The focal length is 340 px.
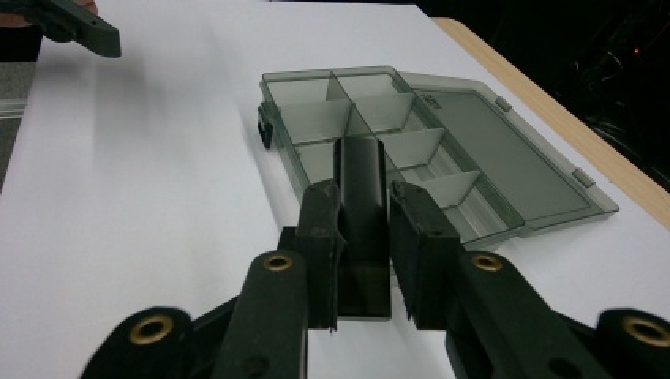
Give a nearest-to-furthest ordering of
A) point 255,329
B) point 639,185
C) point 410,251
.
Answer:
point 255,329, point 410,251, point 639,185

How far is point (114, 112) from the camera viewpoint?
0.289 m

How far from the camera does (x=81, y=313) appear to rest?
0.610ft

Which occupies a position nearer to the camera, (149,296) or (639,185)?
(149,296)

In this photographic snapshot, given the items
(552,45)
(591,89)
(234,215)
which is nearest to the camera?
(234,215)

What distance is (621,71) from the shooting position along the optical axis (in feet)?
5.236

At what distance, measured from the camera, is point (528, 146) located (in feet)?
1.148

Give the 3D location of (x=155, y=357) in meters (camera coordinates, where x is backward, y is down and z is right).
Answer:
(-0.052, 0.026, -0.027)

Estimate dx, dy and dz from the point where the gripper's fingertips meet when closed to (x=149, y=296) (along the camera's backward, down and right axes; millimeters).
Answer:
(-86, 56, -116)

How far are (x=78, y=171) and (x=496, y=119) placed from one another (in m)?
0.389

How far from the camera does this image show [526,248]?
266 mm

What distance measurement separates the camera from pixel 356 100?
287mm

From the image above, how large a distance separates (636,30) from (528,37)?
53.5cm

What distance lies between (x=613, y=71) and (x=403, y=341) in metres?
2.017

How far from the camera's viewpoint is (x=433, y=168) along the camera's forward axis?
1.005 feet

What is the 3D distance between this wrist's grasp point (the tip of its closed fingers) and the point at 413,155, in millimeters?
191

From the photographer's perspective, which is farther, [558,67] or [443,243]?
[558,67]

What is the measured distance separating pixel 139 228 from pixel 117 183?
0.146ft

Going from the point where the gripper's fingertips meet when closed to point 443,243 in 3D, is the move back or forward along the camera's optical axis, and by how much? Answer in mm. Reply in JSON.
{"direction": "back", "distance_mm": 42}

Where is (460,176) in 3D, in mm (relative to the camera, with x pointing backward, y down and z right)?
(-245, -9, 90)

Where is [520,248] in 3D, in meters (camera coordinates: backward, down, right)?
(-0.265, 0.046, 0.144)

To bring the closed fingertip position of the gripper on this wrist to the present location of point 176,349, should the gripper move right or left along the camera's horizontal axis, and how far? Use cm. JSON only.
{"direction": "left", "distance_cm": 3.4}

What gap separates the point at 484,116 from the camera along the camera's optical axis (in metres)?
0.371

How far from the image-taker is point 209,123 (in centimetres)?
30.0

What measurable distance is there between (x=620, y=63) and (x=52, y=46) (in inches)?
82.18

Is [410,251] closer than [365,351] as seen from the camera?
Yes

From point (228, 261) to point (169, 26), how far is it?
319 millimetres
